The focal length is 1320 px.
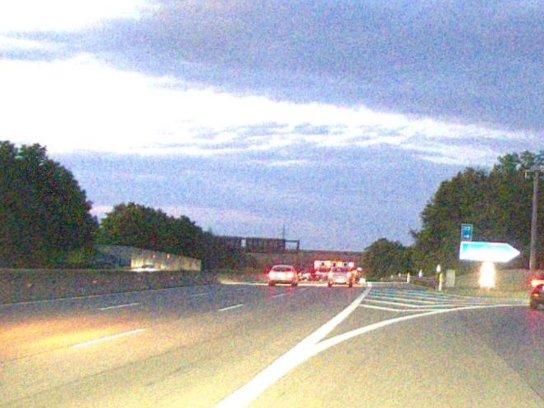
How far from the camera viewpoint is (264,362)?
1974 cm

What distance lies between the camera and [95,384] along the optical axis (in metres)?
16.3

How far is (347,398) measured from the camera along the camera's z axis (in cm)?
1454

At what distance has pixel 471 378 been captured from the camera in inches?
688

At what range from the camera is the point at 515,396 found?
14944 mm

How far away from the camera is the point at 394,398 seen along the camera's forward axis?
14.6m

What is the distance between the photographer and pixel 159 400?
14.7 meters

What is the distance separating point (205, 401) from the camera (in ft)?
47.0

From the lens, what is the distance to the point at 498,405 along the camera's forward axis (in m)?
13.9
